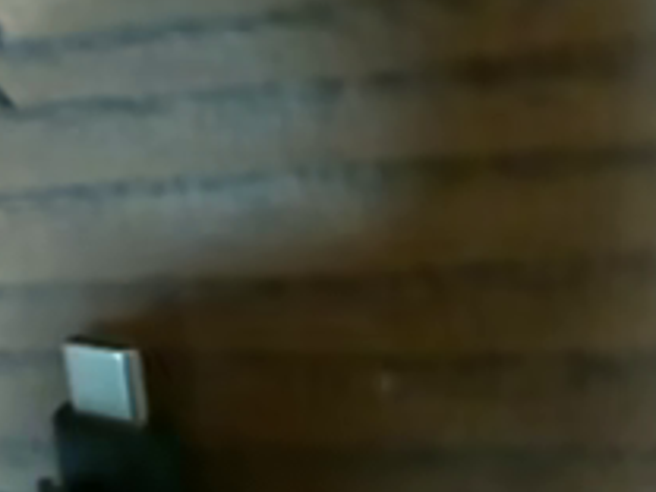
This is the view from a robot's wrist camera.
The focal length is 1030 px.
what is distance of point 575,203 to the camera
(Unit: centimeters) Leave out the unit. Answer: 8.8
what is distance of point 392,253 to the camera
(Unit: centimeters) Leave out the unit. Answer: 9.0
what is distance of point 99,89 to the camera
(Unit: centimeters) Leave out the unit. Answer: 8.8
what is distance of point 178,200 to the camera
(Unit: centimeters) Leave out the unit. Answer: 9.1
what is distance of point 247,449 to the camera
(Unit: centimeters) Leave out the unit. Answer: 9.7
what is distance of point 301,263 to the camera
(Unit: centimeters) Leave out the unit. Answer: 9.1
